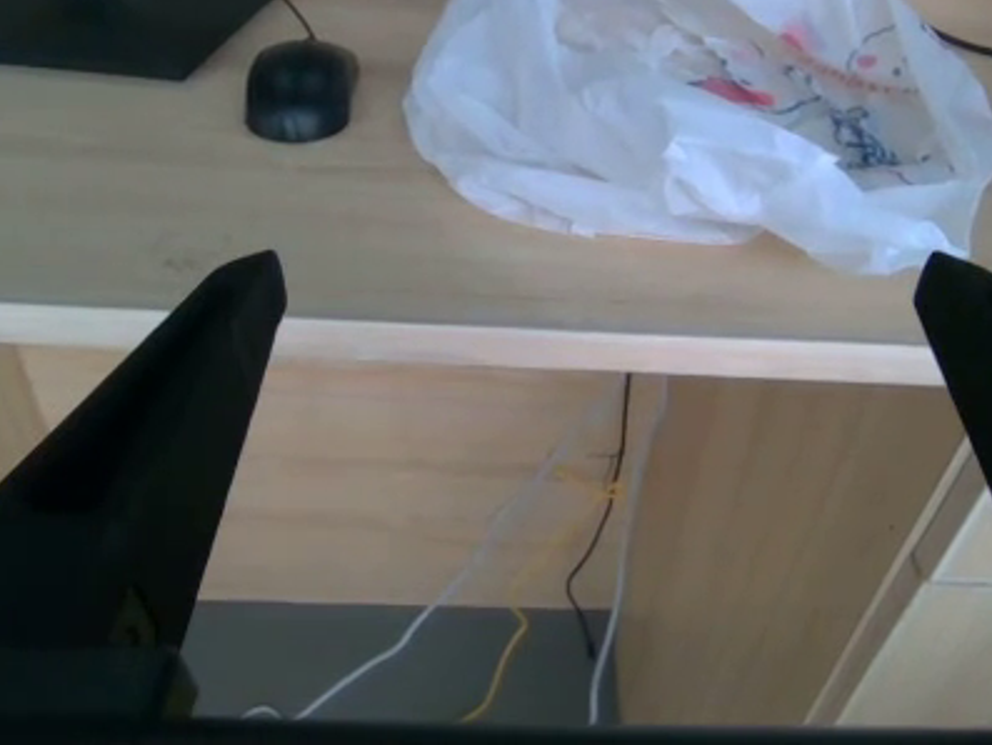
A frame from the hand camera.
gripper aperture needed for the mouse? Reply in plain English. It measures about 5.0 cm.
